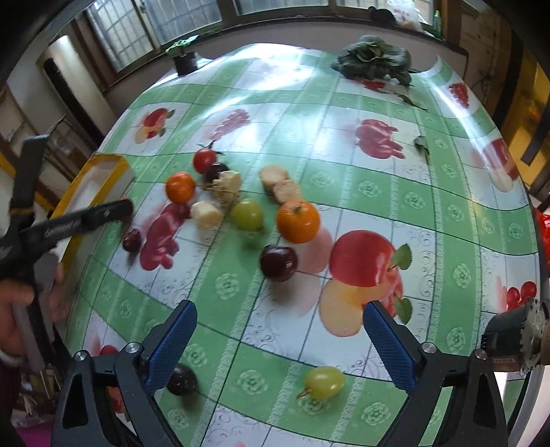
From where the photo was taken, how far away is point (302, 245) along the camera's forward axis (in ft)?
0.590

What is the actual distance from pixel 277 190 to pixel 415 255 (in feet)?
0.450

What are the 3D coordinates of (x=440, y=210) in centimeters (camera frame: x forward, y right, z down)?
(16.9, 16.8, -3.5)

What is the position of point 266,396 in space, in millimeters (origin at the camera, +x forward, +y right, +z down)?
(130, -8, 115)

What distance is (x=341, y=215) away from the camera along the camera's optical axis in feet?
0.611

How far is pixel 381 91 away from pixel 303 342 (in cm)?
42.2

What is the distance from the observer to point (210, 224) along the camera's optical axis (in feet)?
0.638

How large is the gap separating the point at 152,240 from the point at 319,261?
0.183m

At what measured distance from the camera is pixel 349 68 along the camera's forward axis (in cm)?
29.9

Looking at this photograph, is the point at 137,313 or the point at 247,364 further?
the point at 137,313

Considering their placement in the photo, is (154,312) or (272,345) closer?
(272,345)

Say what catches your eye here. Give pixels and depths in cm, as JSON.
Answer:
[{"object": "green grape", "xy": [324, 382], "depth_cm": 11.3}, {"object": "dark plum", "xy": [278, 263], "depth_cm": 15.5}, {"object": "dark round fruit", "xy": [182, 379], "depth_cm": 13.0}]

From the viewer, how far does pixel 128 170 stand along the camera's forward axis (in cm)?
26.4

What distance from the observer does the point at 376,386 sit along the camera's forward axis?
118mm

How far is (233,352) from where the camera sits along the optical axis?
14.9 centimetres

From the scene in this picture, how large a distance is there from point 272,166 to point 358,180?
0.295 feet

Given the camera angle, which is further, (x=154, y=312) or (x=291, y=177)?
(x=291, y=177)

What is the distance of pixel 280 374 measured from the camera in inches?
5.38
